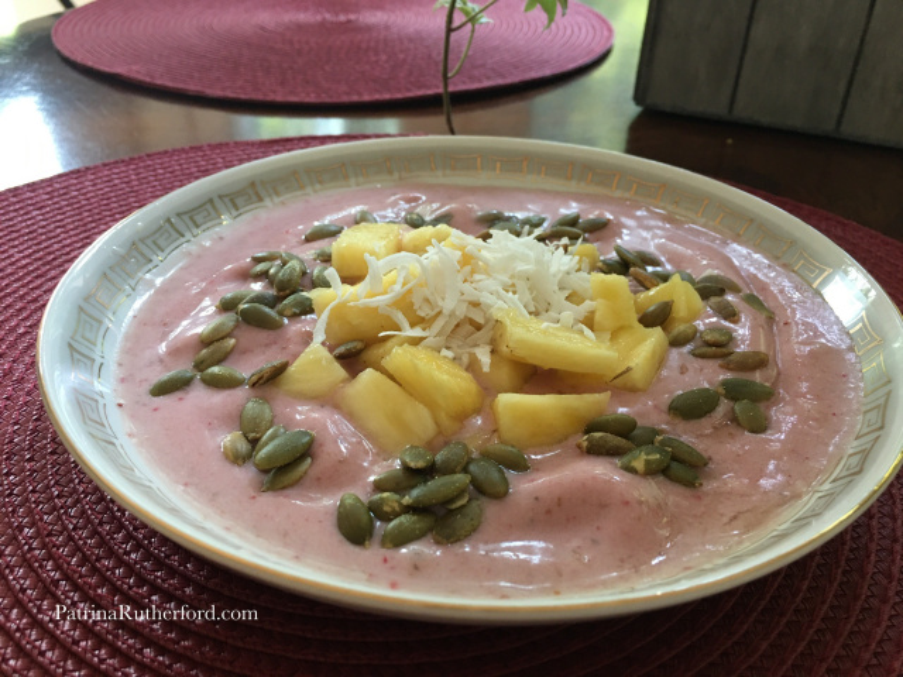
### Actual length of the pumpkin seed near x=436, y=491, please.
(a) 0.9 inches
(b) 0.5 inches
b

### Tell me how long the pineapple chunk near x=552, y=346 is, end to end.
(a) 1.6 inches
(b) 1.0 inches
b

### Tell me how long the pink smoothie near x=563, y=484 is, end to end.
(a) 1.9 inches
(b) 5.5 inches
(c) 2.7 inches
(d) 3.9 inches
b

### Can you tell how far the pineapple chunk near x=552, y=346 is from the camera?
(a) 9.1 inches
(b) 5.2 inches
a

